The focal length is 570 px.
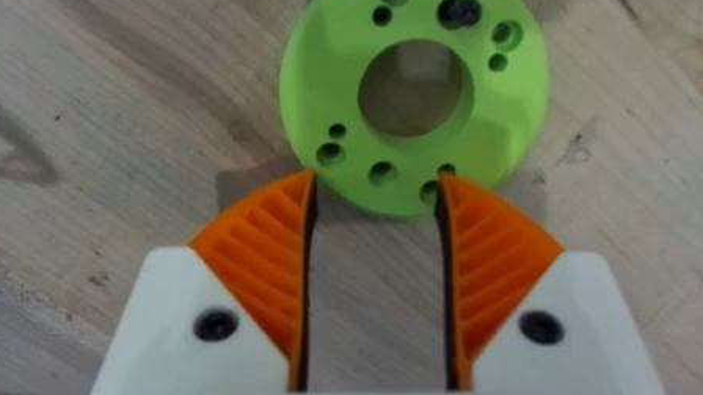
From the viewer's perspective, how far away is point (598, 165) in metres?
0.218

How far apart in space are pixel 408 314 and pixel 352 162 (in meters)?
0.074

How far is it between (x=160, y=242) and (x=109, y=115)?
51 millimetres

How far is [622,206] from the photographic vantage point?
22.5 centimetres

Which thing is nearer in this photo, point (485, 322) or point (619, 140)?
point (485, 322)

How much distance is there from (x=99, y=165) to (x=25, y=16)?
54 mm

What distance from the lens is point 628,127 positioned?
0.213m

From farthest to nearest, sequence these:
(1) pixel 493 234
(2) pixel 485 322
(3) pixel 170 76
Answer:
(3) pixel 170 76
(1) pixel 493 234
(2) pixel 485 322

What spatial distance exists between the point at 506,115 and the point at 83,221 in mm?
160

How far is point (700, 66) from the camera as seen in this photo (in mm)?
205

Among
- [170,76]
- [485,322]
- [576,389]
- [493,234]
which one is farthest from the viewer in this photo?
[170,76]

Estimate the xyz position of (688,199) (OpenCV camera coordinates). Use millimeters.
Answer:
(134, 1, 226)

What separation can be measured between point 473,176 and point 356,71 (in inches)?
2.34

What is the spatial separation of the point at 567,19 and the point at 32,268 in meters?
0.218

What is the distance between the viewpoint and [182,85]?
198 millimetres

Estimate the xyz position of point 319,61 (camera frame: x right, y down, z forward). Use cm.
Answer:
(-1.0, -4.2, 17.8)

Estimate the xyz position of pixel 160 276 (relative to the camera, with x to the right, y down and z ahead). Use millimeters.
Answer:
(-48, 20, 147)

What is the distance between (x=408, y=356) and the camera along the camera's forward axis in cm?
24.8

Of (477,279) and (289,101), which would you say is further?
(289,101)

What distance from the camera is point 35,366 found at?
24.0cm

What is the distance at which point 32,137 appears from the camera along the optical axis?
0.666 ft

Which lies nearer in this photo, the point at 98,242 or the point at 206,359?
the point at 206,359

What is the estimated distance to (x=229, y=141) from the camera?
0.207m
